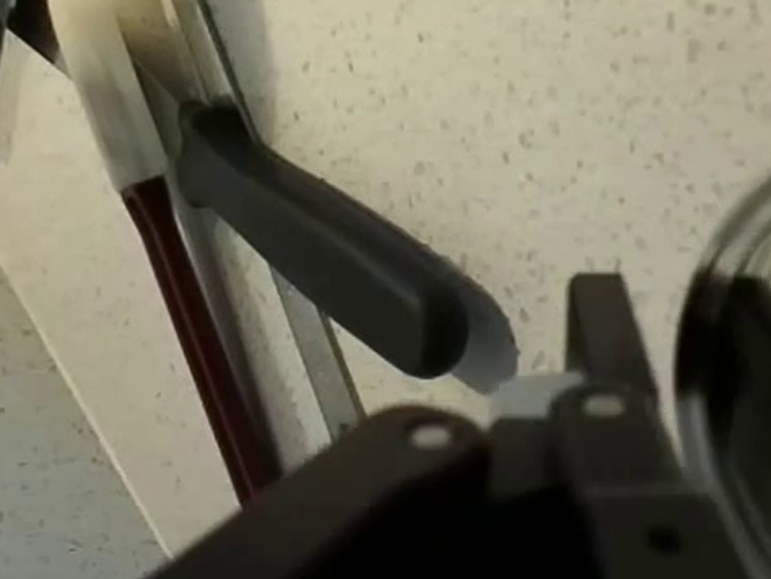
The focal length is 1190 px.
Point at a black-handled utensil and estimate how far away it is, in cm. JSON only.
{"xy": [363, 270], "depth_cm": 32.1}
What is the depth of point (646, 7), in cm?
25.7
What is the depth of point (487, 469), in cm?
12.3
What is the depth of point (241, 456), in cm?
41.9
